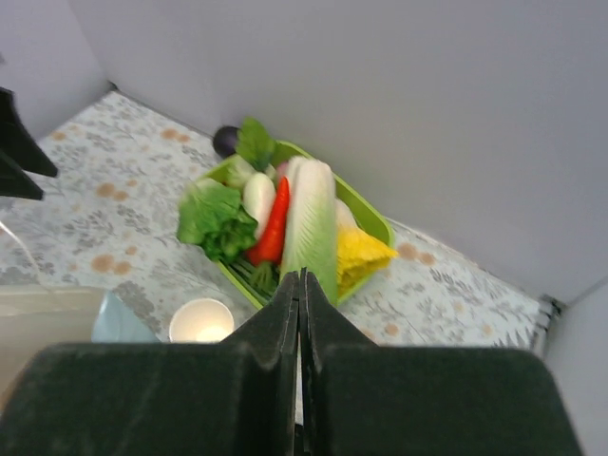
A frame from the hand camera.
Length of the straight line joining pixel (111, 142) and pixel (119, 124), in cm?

The distance is about 6.3 cm.

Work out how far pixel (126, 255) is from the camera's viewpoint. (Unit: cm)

Somewhere near 70.6 cm.

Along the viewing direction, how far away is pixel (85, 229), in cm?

Around 73.4 cm.

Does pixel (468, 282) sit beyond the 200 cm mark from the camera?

No

